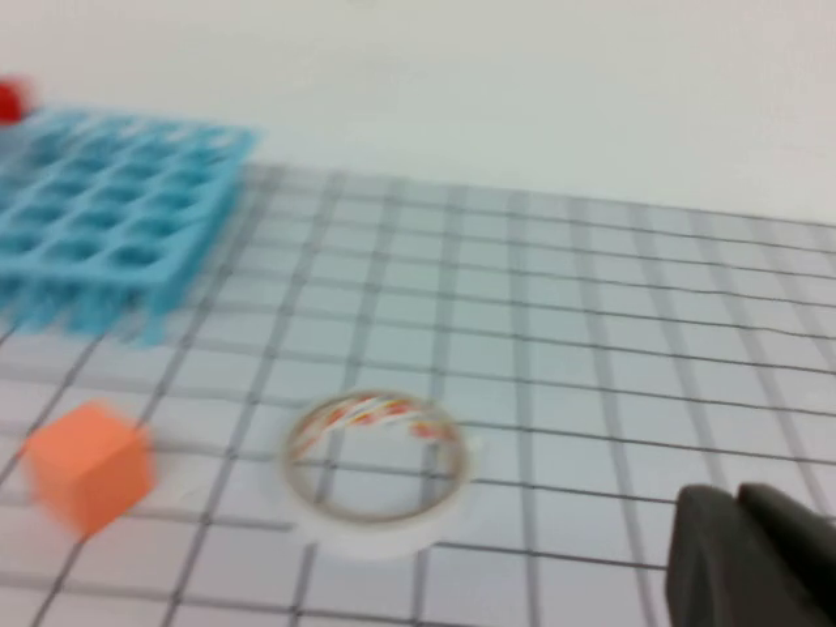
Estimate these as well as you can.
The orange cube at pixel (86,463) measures 53 millimeters across.
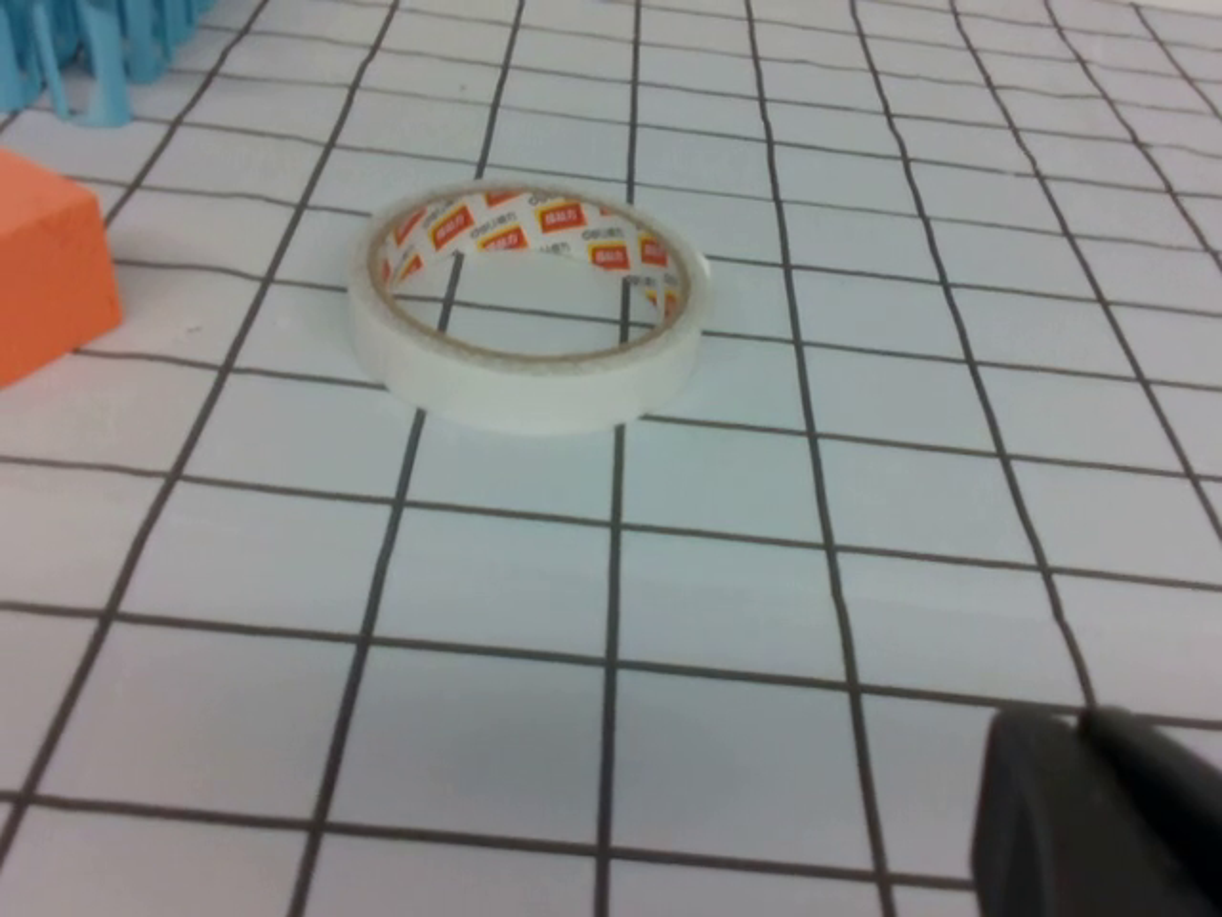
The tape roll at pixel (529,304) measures 90 millimeters across.
